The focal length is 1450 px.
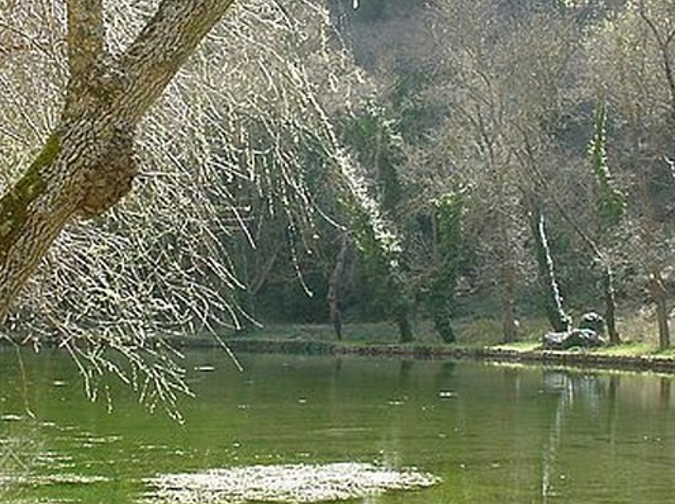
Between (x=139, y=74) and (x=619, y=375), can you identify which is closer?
(x=139, y=74)

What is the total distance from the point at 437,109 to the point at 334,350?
7702 mm

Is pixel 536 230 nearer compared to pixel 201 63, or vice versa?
pixel 201 63

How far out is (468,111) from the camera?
35.4 metres

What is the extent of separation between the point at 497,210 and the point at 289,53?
2988cm

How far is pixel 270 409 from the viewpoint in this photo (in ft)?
65.6

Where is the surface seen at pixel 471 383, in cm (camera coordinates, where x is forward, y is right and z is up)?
(2578, 235, -232)

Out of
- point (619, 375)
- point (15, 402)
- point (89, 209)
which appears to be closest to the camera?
point (89, 209)

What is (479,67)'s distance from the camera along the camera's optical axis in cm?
3485

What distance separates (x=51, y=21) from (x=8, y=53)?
38cm

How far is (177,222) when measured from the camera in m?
7.39

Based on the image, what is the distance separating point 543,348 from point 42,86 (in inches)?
1126

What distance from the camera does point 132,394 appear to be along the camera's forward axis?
22516mm

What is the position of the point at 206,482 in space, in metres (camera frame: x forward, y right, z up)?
(12.36, -1.12, -1.97)

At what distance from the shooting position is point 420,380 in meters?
26.6

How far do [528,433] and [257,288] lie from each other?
2384cm

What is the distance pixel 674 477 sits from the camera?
13.1 m

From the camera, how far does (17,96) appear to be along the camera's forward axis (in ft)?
19.8

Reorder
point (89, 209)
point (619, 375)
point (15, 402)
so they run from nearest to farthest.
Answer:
point (89, 209) → point (15, 402) → point (619, 375)

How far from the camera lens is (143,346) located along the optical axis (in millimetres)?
8280

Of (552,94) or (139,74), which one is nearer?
(139,74)

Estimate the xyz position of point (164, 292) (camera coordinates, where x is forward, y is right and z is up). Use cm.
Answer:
(860, -103, -24)

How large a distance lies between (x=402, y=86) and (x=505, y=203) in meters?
7.20
